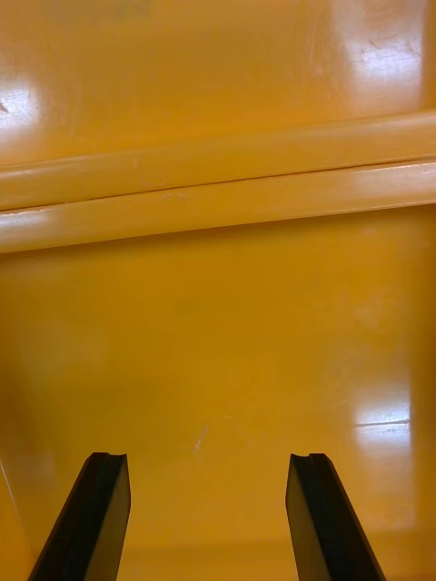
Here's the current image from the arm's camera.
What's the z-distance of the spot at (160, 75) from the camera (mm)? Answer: It's 174 mm away.
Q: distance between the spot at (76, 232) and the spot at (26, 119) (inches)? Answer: Best guess: 3.6 in.
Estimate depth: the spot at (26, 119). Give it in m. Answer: It's about 0.180 m away.
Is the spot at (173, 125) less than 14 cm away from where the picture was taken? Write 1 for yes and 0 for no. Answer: 0
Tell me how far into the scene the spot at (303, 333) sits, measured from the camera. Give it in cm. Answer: 20.8 cm, roughly.
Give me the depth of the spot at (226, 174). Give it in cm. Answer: Roughly 12.6 cm from the viewpoint.
